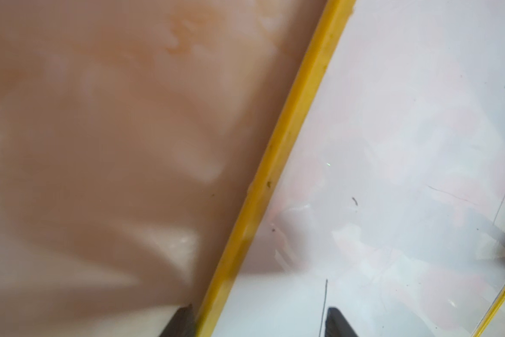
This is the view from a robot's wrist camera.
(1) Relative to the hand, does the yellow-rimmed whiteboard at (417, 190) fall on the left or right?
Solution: Pretty sure it's right.
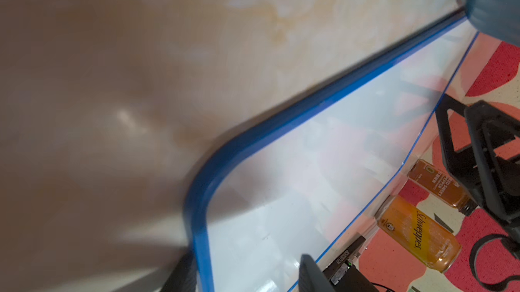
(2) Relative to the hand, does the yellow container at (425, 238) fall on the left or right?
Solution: Pretty sure it's right.
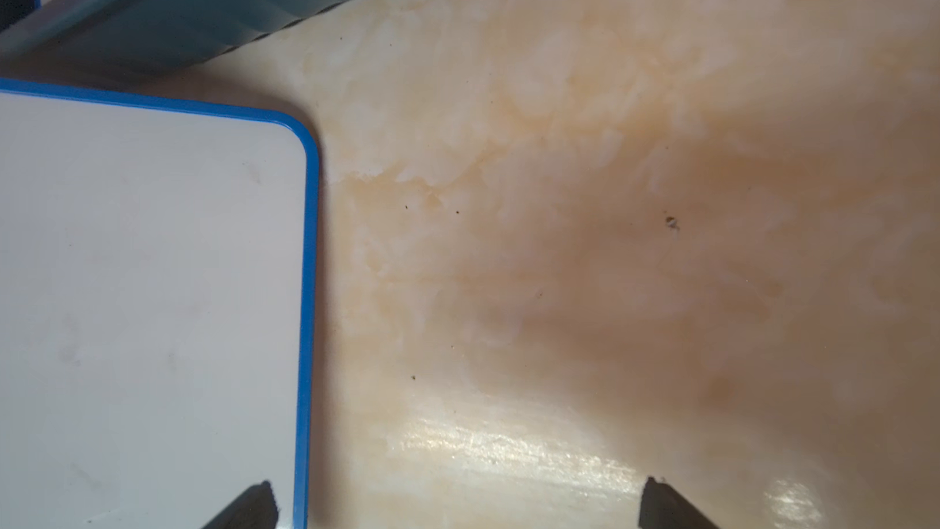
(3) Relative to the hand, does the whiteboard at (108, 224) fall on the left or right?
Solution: Pretty sure it's left.
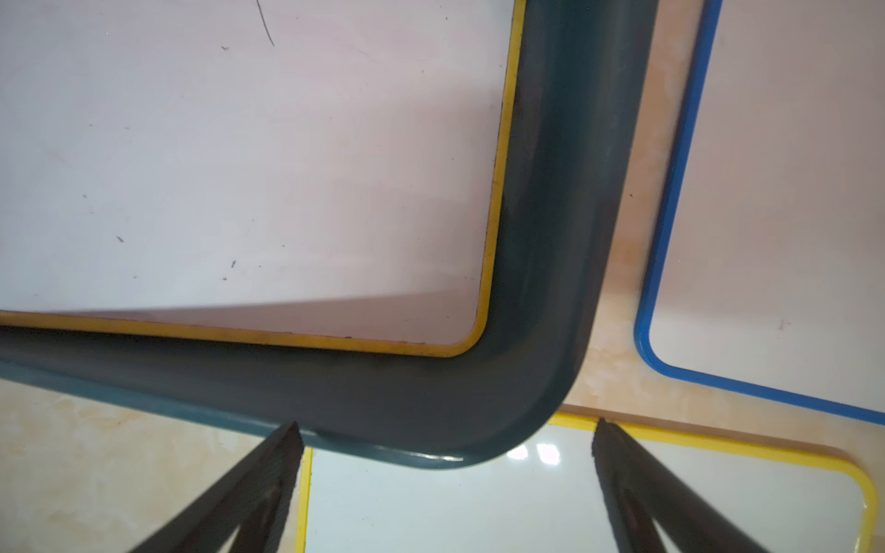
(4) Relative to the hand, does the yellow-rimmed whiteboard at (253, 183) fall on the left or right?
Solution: Pretty sure it's left.
